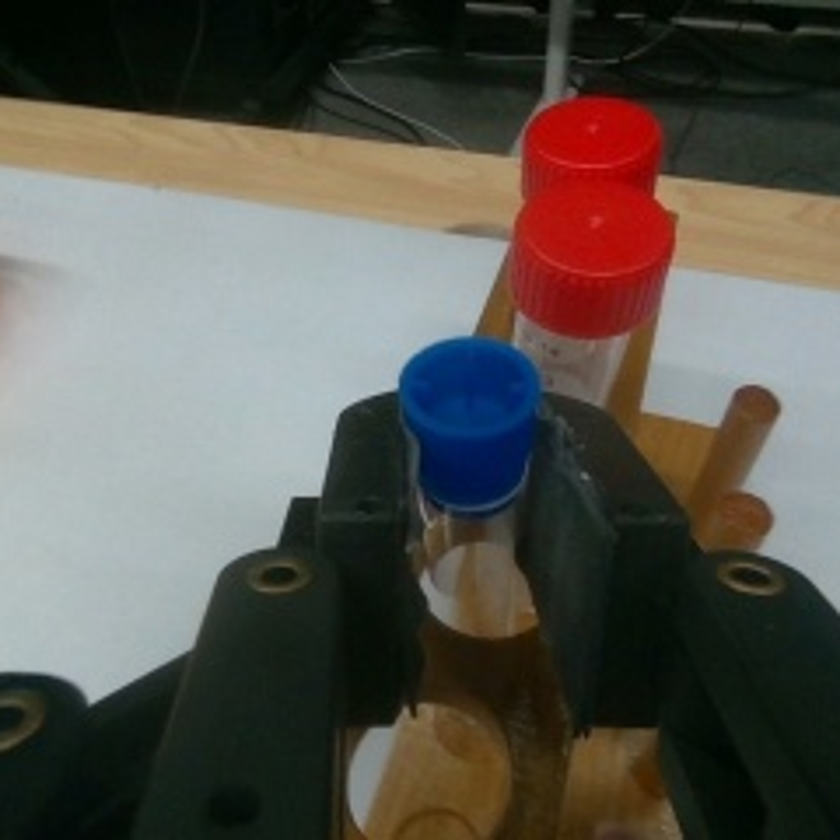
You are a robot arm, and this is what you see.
**What's the actual width across the blue cap at x=470, y=379? Use cm. Digits only.**
1.4

**How big is the blue cap at x=470, y=379 along its longest side? Use cm. Digits only.**
2.0

**Estimate how far from the lens the blue cap at x=470, y=379 is. Use cm. Digits only.**
8.9

